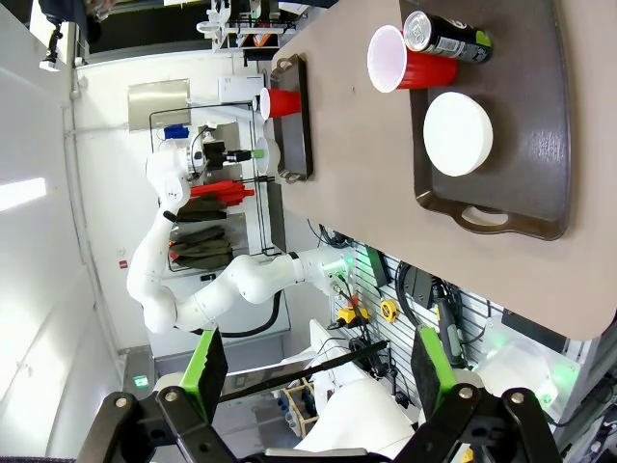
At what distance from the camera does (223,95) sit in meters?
3.817

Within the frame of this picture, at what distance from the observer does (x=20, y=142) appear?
2246 millimetres

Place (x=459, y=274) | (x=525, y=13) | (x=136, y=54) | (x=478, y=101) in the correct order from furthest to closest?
(x=136, y=54)
(x=459, y=274)
(x=478, y=101)
(x=525, y=13)

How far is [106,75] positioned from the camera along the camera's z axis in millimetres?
3375

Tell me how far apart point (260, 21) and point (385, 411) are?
3.031 m

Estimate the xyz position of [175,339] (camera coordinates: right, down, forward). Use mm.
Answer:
(-1857, 1346, 4358)

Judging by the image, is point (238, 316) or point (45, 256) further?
point (238, 316)

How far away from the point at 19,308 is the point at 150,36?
10.855 ft

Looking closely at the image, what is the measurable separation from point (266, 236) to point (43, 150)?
9.038 feet

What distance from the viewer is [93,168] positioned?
363.6 cm

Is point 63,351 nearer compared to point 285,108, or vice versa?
point 285,108

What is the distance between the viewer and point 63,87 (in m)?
3.053

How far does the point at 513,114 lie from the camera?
378mm

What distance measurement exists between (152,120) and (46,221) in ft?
5.670

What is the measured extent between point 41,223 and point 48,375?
142.1cm

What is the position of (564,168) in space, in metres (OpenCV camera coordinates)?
(0.293, -0.083, 0.329)

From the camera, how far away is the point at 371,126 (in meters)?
0.699

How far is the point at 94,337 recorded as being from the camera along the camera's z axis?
351.3 cm

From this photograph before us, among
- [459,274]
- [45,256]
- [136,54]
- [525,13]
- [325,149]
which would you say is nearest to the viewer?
[525,13]

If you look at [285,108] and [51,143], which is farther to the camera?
[51,143]

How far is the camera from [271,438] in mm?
3314

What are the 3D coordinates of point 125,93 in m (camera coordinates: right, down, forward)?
(-2.242, -1.748, 3.519)

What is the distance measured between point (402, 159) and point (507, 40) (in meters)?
0.307
